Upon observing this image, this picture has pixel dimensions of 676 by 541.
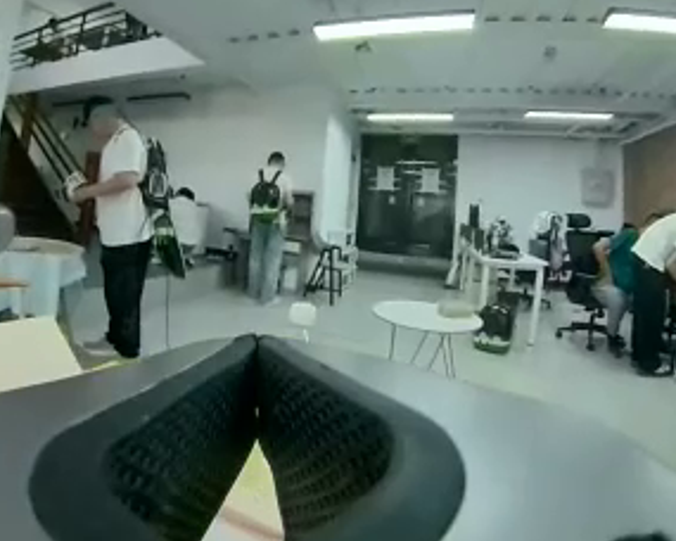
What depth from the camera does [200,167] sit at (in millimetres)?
4695

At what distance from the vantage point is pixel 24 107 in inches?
162.20

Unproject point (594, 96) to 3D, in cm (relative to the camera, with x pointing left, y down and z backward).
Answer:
(-368.1, -212.1, -421.0)

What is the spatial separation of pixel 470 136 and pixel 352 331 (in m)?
4.12

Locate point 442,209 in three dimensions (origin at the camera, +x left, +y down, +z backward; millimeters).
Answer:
(-1752, -947, -5964)

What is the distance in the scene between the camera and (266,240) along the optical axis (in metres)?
3.98

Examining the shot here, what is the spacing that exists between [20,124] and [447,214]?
24.494 feet

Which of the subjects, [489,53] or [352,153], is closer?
[489,53]

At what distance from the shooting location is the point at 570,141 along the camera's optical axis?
218.78 inches

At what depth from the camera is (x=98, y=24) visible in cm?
400.2

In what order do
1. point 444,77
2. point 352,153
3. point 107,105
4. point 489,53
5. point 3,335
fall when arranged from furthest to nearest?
point 352,153 → point 444,77 → point 489,53 → point 107,105 → point 3,335

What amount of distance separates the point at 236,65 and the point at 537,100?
13.440 feet

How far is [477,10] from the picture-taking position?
2.54m

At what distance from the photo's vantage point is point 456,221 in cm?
595.8

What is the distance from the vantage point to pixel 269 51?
349.5cm

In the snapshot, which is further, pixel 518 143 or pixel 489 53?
pixel 518 143

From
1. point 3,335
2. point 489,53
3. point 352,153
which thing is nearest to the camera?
point 3,335

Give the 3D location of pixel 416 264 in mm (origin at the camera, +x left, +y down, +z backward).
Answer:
(-1299, -75, -6122)

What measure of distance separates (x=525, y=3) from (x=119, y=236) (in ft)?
11.51

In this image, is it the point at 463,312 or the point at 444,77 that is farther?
the point at 444,77

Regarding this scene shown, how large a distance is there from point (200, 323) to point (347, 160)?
3.49 metres

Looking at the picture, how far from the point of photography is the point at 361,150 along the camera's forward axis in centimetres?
600.3

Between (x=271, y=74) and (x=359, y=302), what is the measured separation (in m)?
3.19
